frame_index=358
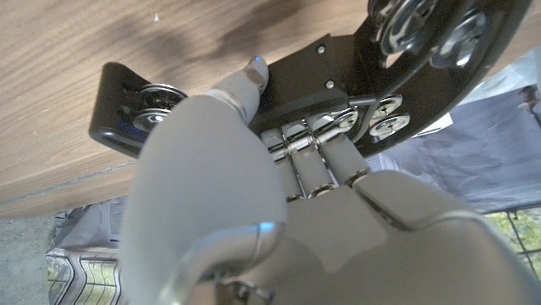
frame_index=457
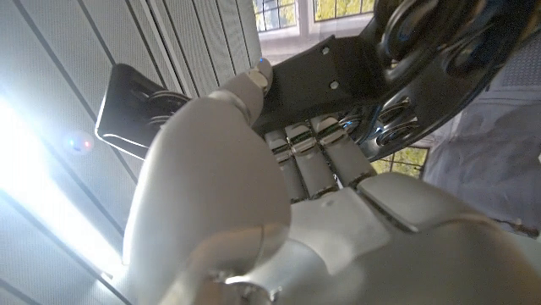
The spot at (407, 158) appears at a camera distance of 59.4 centimetres.
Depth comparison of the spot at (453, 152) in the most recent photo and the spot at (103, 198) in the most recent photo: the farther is the spot at (103, 198) in the most recent photo.
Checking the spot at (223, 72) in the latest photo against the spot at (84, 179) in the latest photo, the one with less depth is the spot at (84, 179) in the latest photo.
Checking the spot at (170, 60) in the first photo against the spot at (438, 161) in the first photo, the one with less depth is the spot at (170, 60) in the first photo.
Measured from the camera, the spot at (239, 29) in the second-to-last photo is 16.3 centimetres away.
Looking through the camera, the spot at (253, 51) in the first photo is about 18.9 centimetres away.
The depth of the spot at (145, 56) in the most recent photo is 112.1 centimetres.
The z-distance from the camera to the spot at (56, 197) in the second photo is 90.0 centimetres.
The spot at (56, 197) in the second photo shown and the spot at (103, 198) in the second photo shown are 19.2 centimetres apart.
